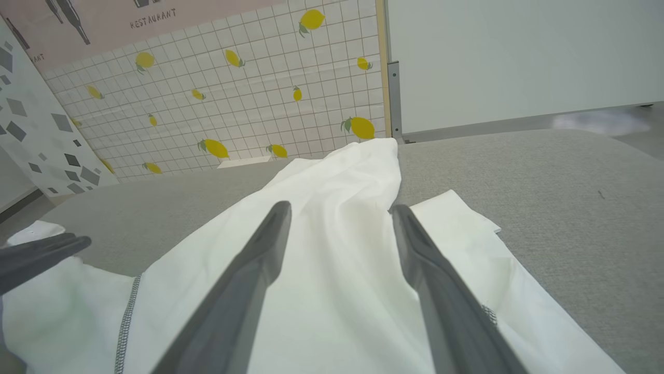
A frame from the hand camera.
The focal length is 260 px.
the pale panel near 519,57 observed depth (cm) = 88.3
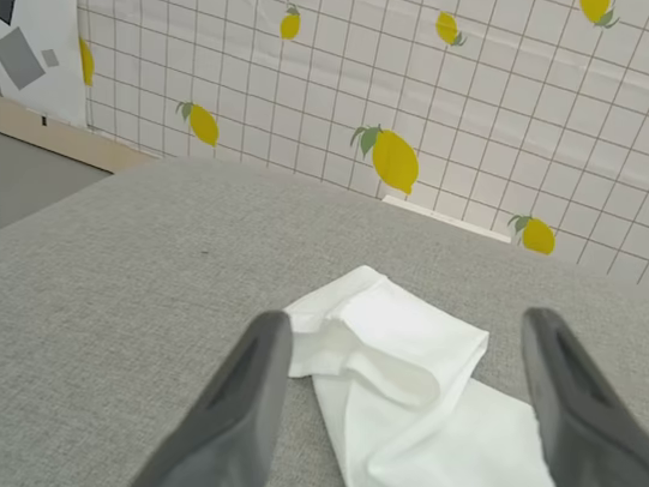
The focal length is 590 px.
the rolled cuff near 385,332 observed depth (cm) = 23.6
